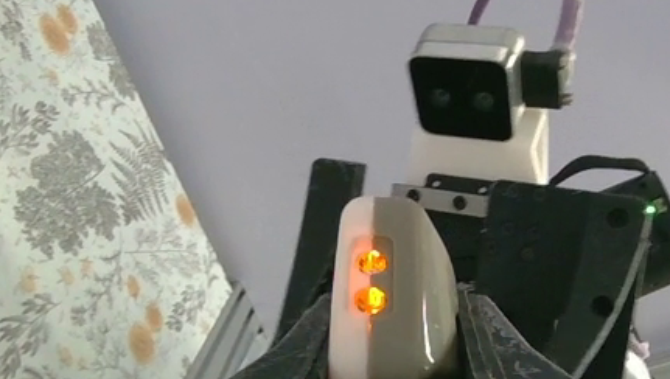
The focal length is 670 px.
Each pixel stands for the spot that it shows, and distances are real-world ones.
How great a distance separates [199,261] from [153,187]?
0.342ft

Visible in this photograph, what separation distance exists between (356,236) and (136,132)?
687mm

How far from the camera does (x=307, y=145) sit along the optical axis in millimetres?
826

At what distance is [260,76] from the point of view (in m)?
0.81

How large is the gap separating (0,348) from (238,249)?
0.42m

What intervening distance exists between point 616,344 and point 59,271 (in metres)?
0.46

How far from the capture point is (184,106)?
0.83 m

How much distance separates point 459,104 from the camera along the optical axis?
0.27 meters

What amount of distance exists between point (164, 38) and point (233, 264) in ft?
0.95

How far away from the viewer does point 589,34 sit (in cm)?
74.1

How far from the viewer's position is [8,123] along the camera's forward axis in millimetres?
569

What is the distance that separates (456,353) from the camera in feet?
0.37

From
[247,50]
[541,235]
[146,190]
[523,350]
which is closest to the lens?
[523,350]

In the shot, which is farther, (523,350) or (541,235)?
(541,235)

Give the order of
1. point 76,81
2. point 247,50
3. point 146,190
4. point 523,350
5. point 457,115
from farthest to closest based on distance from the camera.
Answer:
point 247,50, point 146,190, point 76,81, point 457,115, point 523,350

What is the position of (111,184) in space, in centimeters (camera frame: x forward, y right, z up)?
(68.4, -21.5, 0.4)

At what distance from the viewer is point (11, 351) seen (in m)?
0.48

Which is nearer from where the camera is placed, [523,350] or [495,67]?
[523,350]

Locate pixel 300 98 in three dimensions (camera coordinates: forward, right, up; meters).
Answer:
(0.808, -0.037, 0.106)

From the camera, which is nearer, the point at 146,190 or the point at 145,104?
the point at 146,190

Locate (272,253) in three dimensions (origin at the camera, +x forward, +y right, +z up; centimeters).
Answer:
(87.6, -7.7, -8.4)

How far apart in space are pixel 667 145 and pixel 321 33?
0.43 m

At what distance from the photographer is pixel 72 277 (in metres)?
0.57
